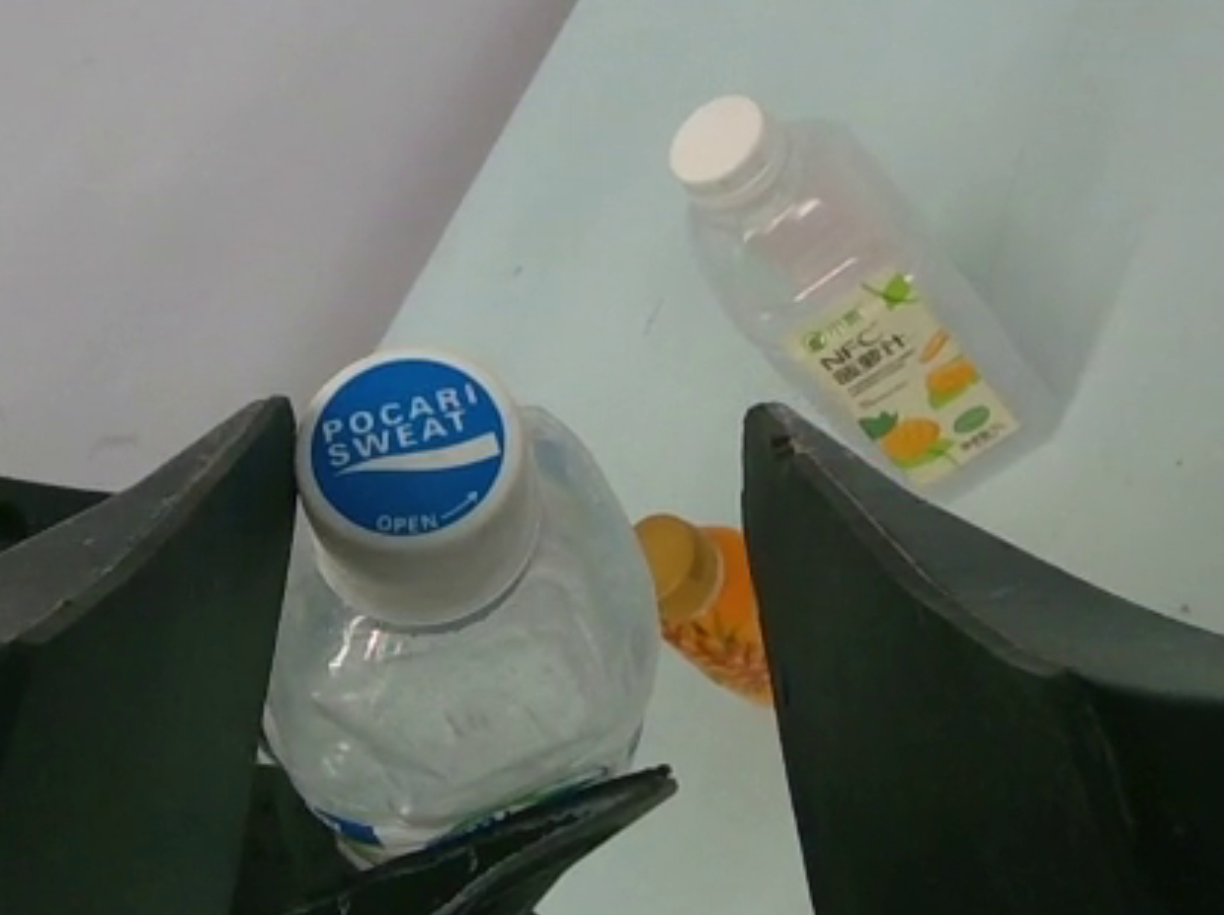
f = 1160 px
If the small slim bottle at (x=819, y=262) were set centered on the white cap at (x=410, y=445), would some of the white cap at (x=410, y=445) still show around it when seen from above?

no

Sweeping upward from the bottom border of the picture, would the white cap at (x=410, y=445) be reached after the small slim bottle at (x=819, y=262)?

no

After a left-right flip of the image, is the small slim bottle at (x=819, y=262) to the left or right of the white cap at (x=410, y=445)?

left

Dragging a cursor across the photo from the right edge to the left edge, which would it pass first, the small orange bottle at (x=700, y=564) or the white cap at (x=410, y=445)?

the small orange bottle

If someone blew on the small slim bottle at (x=819, y=262) from the side facing away from the middle of the photo, which way would it drift in the image, left or right?

left

Does the small slim bottle at (x=819, y=262) miss out on being the more distant of it and the white cap at (x=410, y=445) from the lens?

no

